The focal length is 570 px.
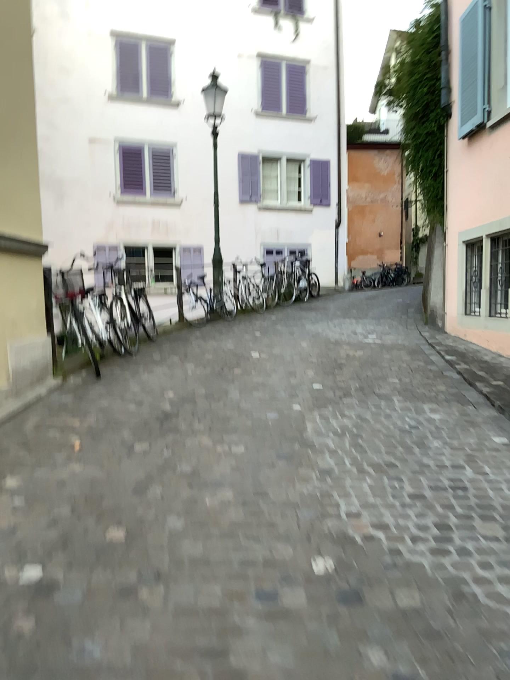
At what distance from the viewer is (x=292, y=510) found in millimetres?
2713

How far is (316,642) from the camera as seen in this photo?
185 cm

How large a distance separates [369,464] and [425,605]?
1223 millimetres

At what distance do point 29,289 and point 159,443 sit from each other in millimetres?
1995

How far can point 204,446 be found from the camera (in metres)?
3.47

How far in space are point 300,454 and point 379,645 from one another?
1575 mm

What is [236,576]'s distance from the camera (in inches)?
86.5

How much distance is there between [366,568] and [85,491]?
1.44m

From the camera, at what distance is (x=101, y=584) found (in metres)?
2.12

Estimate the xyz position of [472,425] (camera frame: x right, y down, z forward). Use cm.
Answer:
(153, 65, 396)

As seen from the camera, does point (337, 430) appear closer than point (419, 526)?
No

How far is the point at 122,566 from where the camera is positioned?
7.34 feet

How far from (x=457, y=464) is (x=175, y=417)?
6.17ft

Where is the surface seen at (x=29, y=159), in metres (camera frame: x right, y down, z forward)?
(-1.80, -1.39, 4.54)

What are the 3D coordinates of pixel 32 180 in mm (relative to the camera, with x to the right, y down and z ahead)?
(-1791, -1225, 4566)

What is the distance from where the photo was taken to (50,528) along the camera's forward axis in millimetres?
2508

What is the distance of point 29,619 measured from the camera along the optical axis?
1.94m

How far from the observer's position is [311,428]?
383cm

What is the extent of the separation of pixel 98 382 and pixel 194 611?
3.07 m
